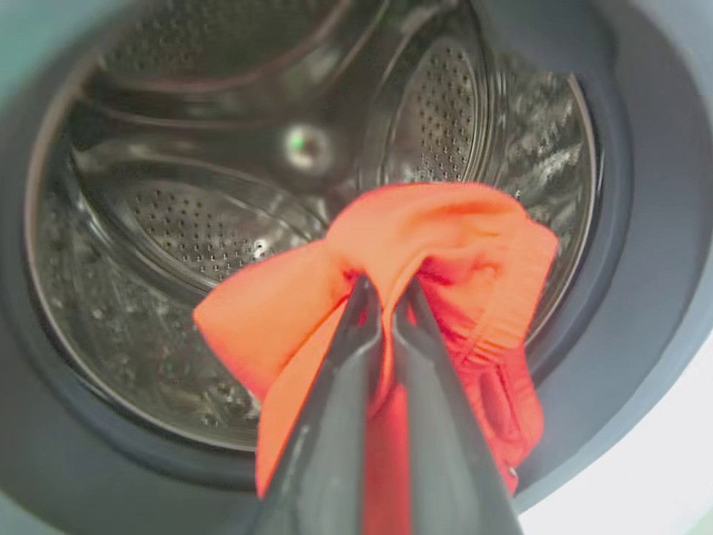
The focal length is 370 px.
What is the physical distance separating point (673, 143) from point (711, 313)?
0.088 meters

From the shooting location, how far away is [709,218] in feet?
0.512

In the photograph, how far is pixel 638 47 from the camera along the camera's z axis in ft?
0.420

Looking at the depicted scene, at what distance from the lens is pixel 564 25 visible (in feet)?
0.490

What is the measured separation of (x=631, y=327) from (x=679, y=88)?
14.9cm

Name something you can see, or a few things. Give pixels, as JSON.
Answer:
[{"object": "perforated steel drum", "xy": [180, 223]}]

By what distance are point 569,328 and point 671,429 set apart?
0.296 feet

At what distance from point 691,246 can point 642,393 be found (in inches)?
3.65

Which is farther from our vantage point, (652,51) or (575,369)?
(575,369)

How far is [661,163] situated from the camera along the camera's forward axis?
0.564 feet

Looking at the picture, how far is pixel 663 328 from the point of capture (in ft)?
0.638

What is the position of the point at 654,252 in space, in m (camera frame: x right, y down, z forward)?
(0.175, -0.009, 0.197)

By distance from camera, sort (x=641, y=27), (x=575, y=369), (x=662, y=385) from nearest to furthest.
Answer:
1. (x=641, y=27)
2. (x=662, y=385)
3. (x=575, y=369)

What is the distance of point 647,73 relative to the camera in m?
0.136

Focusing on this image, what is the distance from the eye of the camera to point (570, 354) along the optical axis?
0.257 metres

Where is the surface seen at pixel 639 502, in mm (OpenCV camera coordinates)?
(213, 179, 254)

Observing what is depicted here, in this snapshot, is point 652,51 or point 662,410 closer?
point 652,51

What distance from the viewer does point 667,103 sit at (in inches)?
5.55
